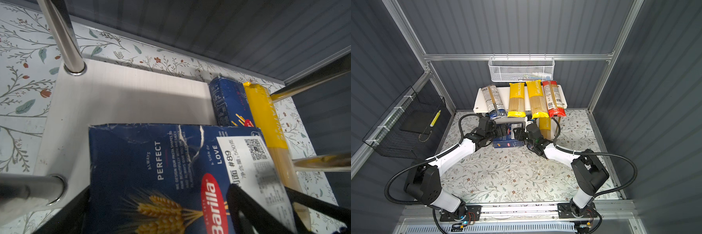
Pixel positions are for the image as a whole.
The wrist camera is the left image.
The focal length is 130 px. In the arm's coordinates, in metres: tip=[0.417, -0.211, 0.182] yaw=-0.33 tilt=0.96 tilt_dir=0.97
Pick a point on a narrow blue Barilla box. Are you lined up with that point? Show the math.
Narrow blue Barilla box: pixel (228, 102)
Where the gripper would land if lowered vertically: (160, 192)
Error right in the image ~ 0.160 m
Error up in the image ~ 0.136 m
Image right, in the arm's axes = (cos(yaw), sin(yaw)) = (cos(-0.33), sin(-0.33)) = (0.946, -0.324)
Image up, in the arm's axes = (-sin(yaw), cos(yaw)) = (0.324, 0.946)
Move = error right * image right + error up * image up = 0.160 * (0.946, -0.324) + 0.136 * (0.324, 0.946) = (0.195, 0.077) m
New position = tip + move = (0.417, -0.211) + (0.195, 0.077) = (0.612, -0.134) m
Distance to move = sqrt(0.195**2 + 0.077**2) = 0.210 m
Lined up (within 0.02 m)? 0.210 >= 0.02, so no
